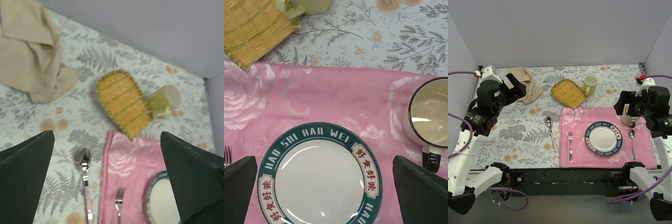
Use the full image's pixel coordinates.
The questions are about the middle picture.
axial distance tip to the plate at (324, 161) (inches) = 5.3
